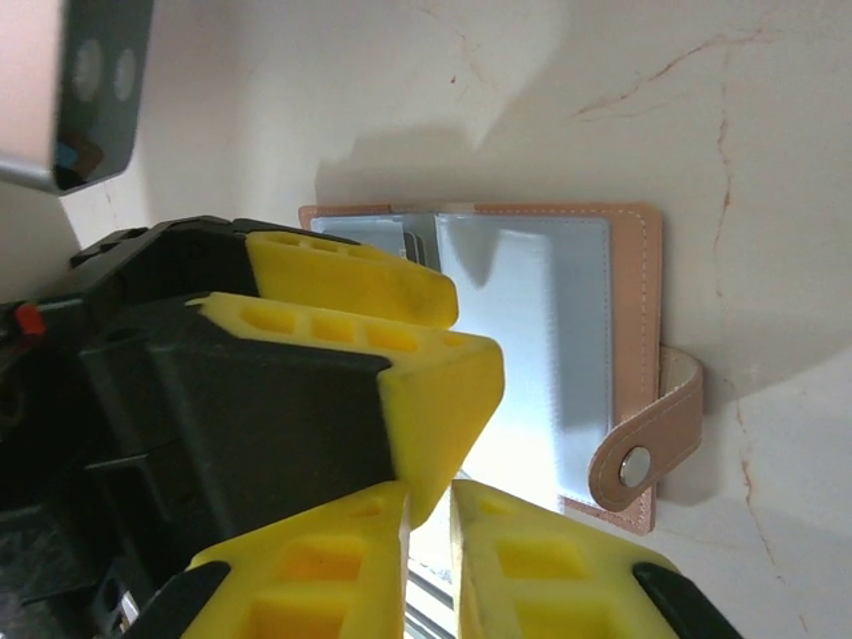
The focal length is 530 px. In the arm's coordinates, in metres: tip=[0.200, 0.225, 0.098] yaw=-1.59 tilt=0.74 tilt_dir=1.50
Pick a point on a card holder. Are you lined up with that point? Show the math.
Card holder: at (648, 433)
Going straight down, the gripper lands at: (620, 353)
Gap right in the picture ≈ 0.018 m
Gap up in the picture ≈ -0.004 m
Picture right, in the arm's axes = (cos(yaw), sin(yaw)) = (cos(-1.59), sin(-1.59)) = (-0.019, -1.000)
Picture up, in the arm's axes = (-sin(yaw), cos(yaw)) = (1.000, -0.019)
Move = gap right × picture right + gap up × picture up = 0.018 × (-0.019, -1.000) + (-0.004) × (1.000, -0.019) = (-0.004, -0.018) m
Target = tip + move = (0.200, 0.225) + (-0.004, -0.018) = (0.196, 0.207) m
Distance to move = √((-0.004)² + (-0.018)²) = 0.018 m
Lined up (within 0.02 m)? 0.018 < 0.02, so yes
